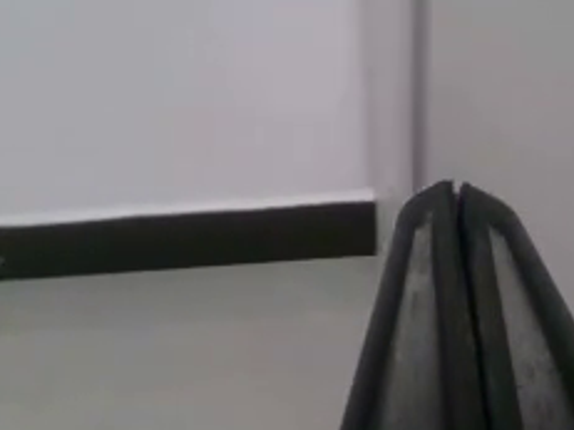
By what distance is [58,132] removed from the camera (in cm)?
85.5

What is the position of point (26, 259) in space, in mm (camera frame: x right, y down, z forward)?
(-288, 51, 938)

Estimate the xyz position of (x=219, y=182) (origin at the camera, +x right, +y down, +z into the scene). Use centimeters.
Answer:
(-7.1, -3.4, 89.4)

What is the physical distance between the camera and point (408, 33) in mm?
462

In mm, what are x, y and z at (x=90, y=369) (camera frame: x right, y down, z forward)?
(-203, 161, 865)

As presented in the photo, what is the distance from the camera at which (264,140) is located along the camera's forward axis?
861 mm

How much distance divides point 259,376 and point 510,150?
422 mm

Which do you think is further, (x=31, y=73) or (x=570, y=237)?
(x=31, y=73)

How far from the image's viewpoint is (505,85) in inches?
19.21

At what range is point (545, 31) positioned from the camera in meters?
0.466

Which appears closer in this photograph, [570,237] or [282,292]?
[570,237]

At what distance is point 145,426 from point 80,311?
0.562 ft

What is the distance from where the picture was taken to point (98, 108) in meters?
0.837

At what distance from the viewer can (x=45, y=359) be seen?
880 millimetres

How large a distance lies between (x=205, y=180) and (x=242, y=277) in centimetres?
12.3

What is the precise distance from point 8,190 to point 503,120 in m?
0.584

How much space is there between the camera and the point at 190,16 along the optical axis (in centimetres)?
77.7

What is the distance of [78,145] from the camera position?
86.3 cm

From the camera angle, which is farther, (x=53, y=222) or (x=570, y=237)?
(x=53, y=222)

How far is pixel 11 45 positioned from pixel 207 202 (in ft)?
0.820

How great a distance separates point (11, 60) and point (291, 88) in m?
0.266
